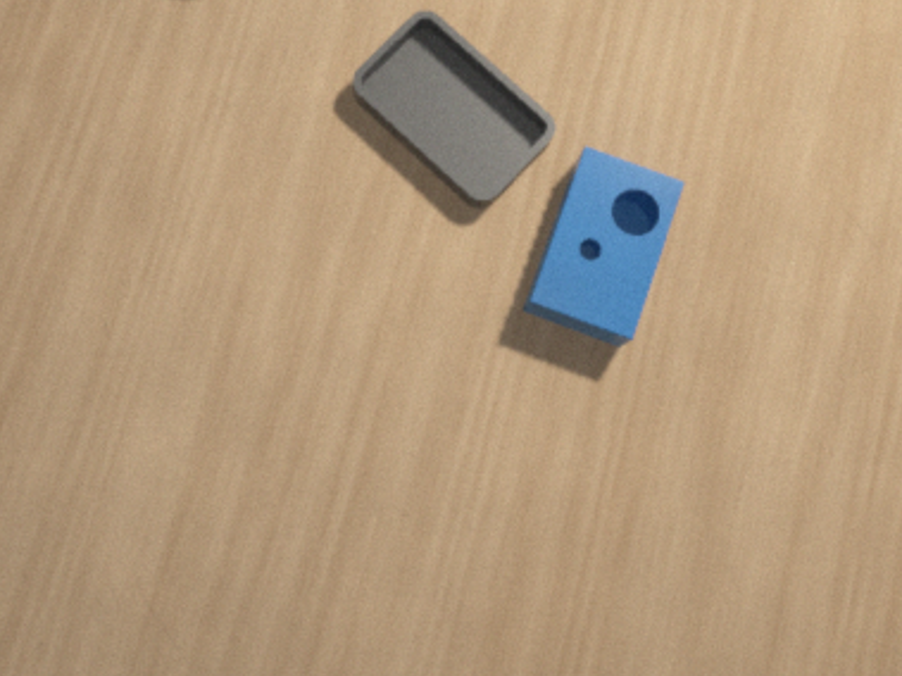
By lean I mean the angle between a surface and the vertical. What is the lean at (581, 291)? Around 90°
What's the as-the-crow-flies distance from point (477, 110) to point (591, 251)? Around 10 cm
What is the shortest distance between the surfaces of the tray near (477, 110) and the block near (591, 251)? Around 2 cm
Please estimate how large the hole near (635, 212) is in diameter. Around 3 cm
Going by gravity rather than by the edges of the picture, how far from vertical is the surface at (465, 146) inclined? Around 90°
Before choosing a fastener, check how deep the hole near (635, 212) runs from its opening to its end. Around 3 cm
